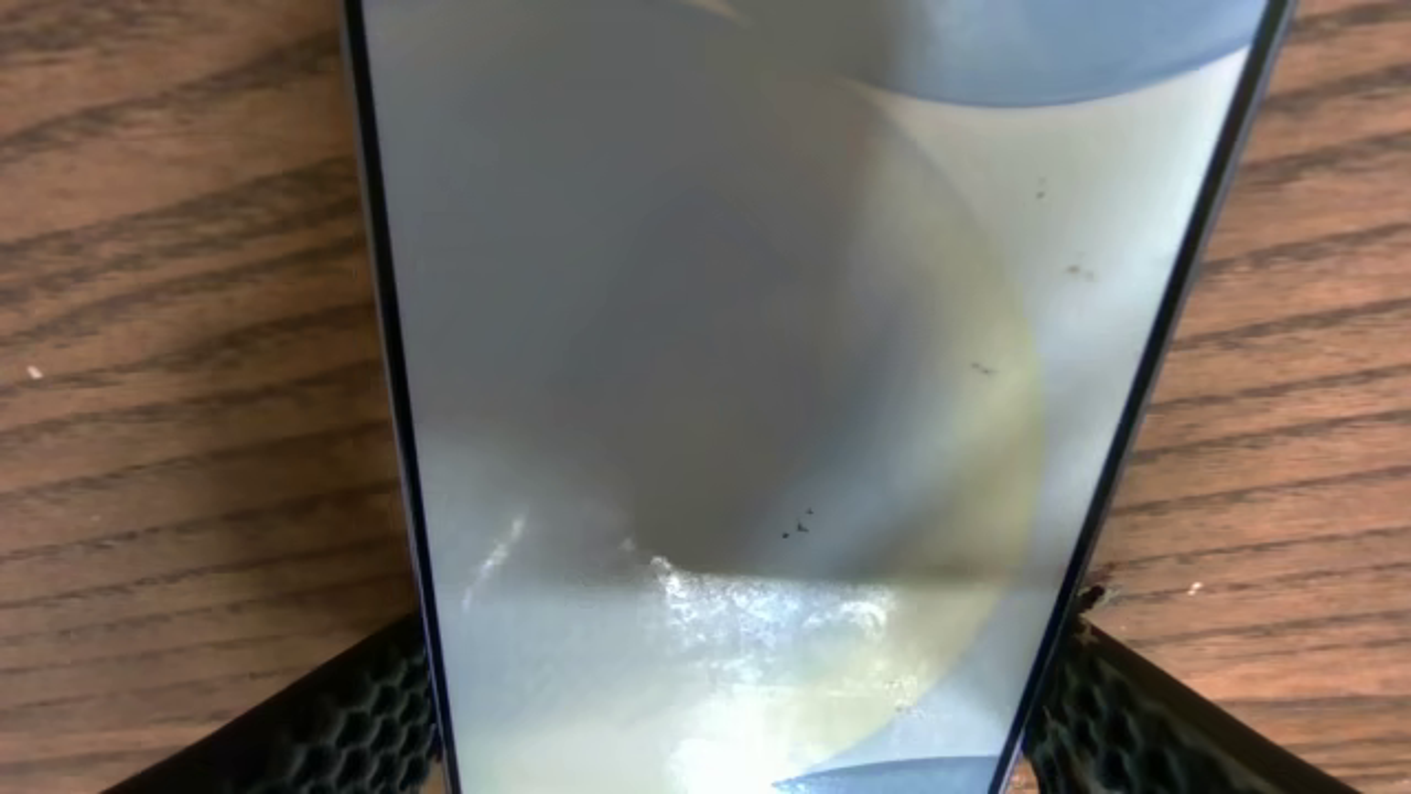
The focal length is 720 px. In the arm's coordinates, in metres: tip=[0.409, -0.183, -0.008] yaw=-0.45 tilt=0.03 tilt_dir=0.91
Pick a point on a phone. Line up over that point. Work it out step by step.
Phone: at (790, 232)
Going straight down, the gripper lands at: (700, 652)
Gap right in the picture ≈ 0.008 m
Gap up in the picture ≈ 0.058 m
Picture right, in the arm's axes = (cos(yaw), sin(yaw)) = (cos(-0.45), sin(-0.45)) = (0.900, -0.435)
Picture up, in the arm's axes = (-sin(yaw), cos(yaw)) = (0.435, 0.900)
Move = gap right × picture right + gap up × picture up = 0.008 × (0.900, -0.435) + 0.058 × (0.435, 0.900) = (0.032, 0.049) m
New position = tip + move = (0.409, -0.183) + (0.032, 0.049) = (0.441, -0.134) m
Distance to move = √(0.032² + 0.049²) = 0.059 m
Lined up before moving (within 0.02 m)? 0.059 ≥ 0.02, so no
